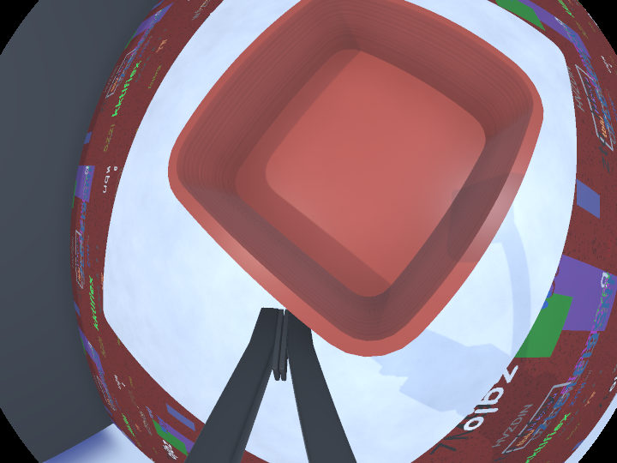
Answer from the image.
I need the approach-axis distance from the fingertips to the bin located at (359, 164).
approx. 2.2 in
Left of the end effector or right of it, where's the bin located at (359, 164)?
right
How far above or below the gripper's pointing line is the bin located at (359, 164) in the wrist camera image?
up 2.5 in
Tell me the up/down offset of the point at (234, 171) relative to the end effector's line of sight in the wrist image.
up 2.3 in
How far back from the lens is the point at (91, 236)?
approx. 8.8 in
